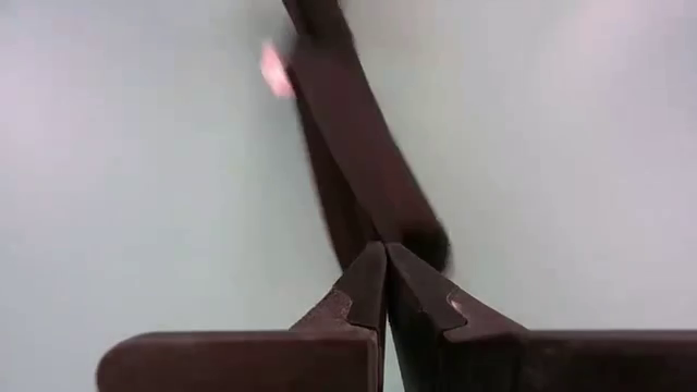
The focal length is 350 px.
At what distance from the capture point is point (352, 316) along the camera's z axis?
6.3cm

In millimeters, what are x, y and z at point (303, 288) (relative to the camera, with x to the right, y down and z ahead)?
(-26, 49, 193)

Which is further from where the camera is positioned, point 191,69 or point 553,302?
point 191,69

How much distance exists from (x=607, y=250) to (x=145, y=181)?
11.41 inches

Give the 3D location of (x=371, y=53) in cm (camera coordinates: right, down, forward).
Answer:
(1.7, -12.2, 29.7)

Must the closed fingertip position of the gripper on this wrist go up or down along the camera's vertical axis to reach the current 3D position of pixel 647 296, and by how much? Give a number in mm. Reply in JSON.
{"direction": "down", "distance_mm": 35}

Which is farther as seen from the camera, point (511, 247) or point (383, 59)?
point (383, 59)

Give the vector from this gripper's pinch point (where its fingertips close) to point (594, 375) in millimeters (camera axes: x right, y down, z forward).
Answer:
(15, -1, -73)

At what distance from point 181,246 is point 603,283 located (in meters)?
0.242

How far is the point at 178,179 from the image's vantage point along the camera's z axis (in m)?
0.230

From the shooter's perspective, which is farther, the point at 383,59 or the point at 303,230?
the point at 383,59

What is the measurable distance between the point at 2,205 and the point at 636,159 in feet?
1.369

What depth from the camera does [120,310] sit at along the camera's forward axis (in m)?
0.185

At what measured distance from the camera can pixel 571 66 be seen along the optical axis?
0.292m

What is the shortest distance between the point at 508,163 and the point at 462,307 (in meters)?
0.200

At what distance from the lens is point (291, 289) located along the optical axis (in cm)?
19.3

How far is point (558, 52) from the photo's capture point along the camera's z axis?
30.1 centimetres

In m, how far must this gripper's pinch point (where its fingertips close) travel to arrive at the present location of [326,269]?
0.096

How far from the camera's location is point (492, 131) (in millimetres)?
256

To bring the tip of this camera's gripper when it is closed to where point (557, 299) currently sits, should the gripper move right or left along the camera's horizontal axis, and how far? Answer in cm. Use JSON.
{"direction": "right", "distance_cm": 10.2}

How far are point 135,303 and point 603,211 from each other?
28.1cm

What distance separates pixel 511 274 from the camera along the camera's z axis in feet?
0.651

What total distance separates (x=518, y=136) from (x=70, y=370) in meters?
0.300

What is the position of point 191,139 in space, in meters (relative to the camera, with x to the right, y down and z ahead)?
(-0.113, -0.042, 0.248)

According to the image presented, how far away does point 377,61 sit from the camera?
0.960ft
